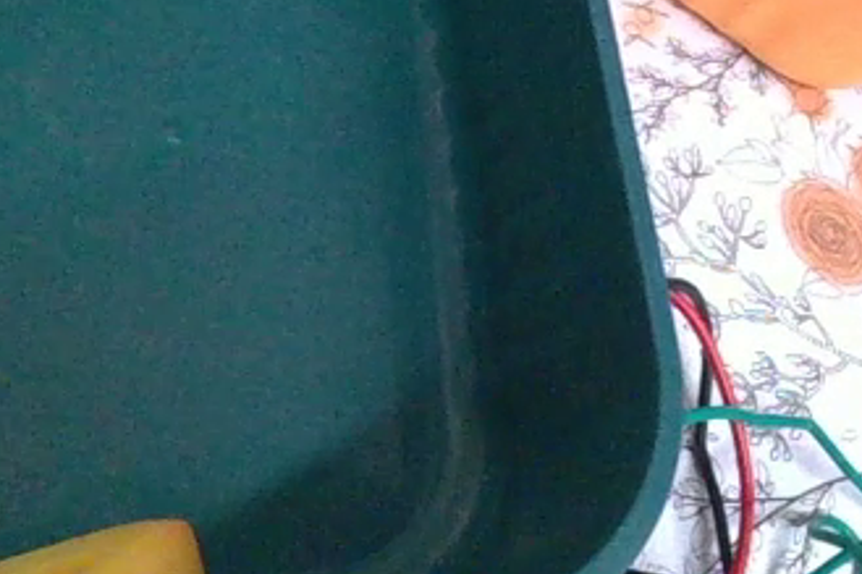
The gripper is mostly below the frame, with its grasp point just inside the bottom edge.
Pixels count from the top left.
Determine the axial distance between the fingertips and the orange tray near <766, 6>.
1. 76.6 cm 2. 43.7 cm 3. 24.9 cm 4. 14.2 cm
3

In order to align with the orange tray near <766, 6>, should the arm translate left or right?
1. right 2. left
1

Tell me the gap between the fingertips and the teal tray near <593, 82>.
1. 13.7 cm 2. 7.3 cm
1

